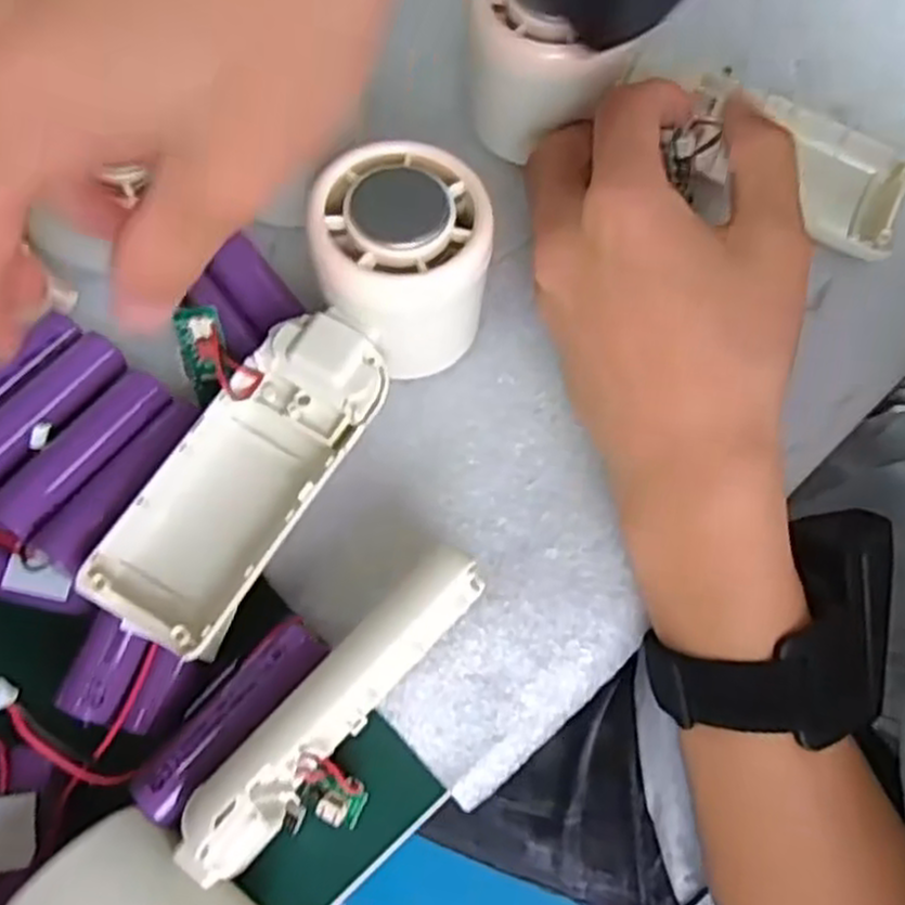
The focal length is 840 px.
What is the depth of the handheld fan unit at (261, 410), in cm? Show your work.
Edges: (453, 155), (152, 642)
Physical size ≈ 17.8 cm
Apparent size = √((453 - 152)² + (642 - 155)²) = 573 px
Depth = focal length · physical size / apparent size = 840 · 17.8 / 573 = 26.1 cm
